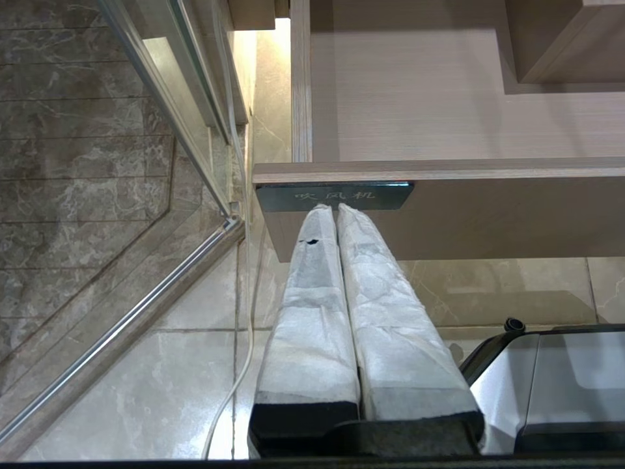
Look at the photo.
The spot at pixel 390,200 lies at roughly 0.287 m from the camera.
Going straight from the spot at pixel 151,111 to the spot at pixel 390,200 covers 0.557 m.
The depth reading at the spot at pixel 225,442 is 0.584 m.
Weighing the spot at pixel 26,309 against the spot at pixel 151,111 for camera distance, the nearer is the spot at pixel 26,309.
